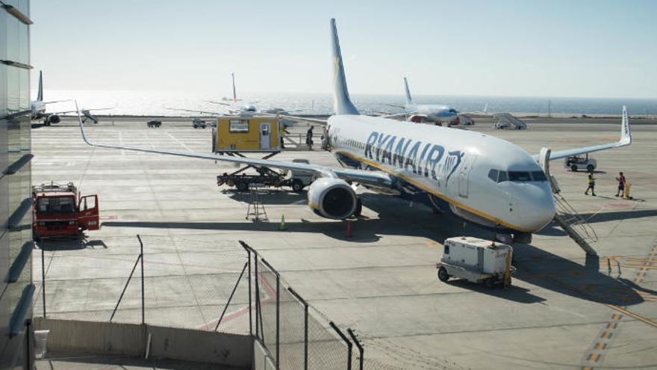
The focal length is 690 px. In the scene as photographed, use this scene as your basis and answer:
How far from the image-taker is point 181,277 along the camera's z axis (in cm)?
2389

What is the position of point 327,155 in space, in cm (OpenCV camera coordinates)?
(-12, -300, 7119)

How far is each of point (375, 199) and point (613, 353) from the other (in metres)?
24.6

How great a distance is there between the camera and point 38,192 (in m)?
31.5

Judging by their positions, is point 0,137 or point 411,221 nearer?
point 0,137

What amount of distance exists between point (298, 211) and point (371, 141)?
5.66m

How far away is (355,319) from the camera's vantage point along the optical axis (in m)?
20.0

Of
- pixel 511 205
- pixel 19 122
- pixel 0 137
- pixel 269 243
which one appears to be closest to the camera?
pixel 0 137

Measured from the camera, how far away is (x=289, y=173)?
176 ft

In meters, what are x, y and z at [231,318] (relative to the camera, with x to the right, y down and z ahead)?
(-2.79, 3.82, 19.80)

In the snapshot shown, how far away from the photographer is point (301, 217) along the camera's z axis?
35906 mm

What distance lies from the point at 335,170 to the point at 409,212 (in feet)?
15.9

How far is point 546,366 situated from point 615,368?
1.70 metres

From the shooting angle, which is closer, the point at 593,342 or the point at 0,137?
the point at 0,137

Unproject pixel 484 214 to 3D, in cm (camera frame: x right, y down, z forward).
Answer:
(585, 112, 2602)

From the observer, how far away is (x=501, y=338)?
1869cm

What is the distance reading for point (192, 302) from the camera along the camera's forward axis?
21203 mm

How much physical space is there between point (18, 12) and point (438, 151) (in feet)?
73.8

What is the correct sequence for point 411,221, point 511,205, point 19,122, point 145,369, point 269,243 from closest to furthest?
1. point 19,122
2. point 145,369
3. point 511,205
4. point 269,243
5. point 411,221

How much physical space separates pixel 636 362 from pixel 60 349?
1459cm

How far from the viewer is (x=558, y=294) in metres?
22.9

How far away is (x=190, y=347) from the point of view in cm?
1716

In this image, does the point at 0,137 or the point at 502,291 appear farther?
the point at 502,291
